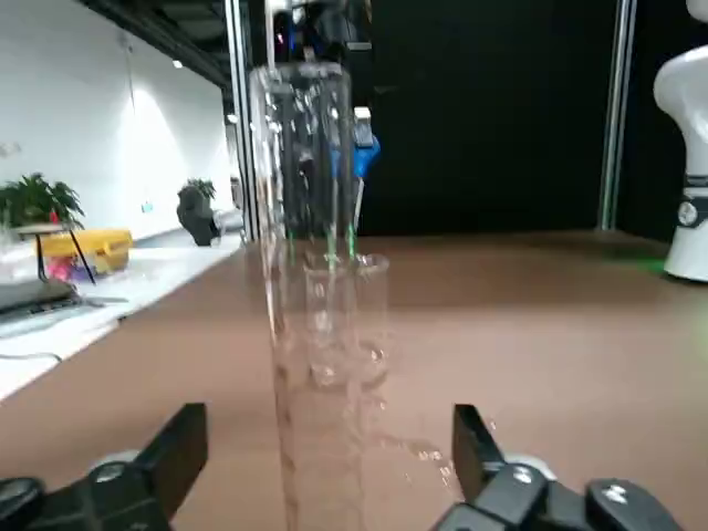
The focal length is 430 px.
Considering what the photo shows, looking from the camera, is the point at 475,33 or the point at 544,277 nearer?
the point at 544,277

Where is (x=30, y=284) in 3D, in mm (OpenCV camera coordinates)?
(-576, 23, 753)

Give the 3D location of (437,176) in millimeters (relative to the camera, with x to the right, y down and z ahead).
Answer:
(256, -299, 1349)

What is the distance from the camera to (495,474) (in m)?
0.099

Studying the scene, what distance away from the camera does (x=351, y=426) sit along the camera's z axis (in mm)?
361

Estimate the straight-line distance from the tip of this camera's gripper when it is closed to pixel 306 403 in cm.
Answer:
4.0

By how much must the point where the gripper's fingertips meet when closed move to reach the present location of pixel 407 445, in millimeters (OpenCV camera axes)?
(49, 85, 178)

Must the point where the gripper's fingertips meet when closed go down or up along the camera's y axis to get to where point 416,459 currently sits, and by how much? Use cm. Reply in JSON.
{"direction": "down", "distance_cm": 8.9}

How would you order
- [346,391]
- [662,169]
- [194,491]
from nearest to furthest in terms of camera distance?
[346,391] < [194,491] < [662,169]

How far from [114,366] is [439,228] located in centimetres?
107.0

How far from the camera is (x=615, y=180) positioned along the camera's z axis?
4.373 feet

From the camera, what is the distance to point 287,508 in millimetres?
270

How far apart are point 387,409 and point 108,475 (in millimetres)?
310

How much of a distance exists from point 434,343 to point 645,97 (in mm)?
1149

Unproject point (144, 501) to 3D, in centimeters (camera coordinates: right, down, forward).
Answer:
(-4.1, 4.4, 8.2)

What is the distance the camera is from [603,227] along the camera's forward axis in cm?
136.4

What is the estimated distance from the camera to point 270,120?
145 millimetres

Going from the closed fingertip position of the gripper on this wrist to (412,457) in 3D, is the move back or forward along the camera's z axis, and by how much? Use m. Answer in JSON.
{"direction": "forward", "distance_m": 0.165}

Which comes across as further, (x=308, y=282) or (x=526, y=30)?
(x=526, y=30)

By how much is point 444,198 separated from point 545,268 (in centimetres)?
54.5

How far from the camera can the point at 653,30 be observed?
1.174 metres

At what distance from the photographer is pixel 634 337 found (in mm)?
516

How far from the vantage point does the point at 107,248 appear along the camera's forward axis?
973 mm

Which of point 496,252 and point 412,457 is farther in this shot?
point 496,252

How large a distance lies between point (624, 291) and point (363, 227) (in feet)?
2.674

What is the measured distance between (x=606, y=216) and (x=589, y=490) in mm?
1486

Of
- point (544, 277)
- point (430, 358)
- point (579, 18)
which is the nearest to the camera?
point (430, 358)
